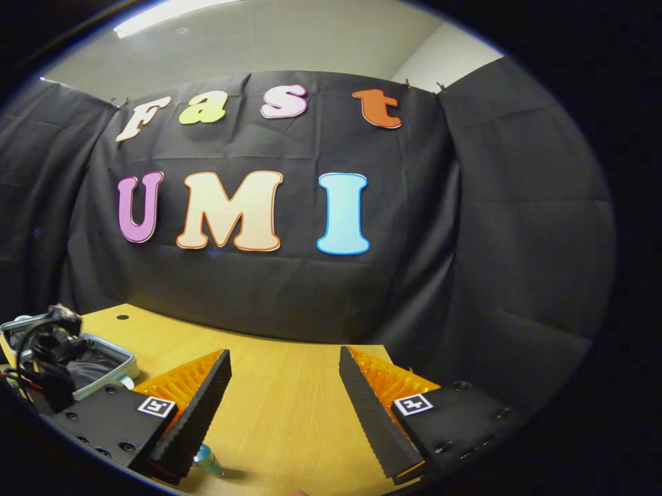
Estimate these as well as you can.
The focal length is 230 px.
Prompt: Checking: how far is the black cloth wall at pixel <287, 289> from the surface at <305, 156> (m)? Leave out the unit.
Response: 0.527

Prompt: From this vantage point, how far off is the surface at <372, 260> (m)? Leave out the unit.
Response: 0.724

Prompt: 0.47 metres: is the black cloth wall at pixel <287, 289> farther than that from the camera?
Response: yes

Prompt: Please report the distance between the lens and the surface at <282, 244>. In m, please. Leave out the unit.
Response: 0.698

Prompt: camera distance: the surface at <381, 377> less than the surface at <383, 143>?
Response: yes

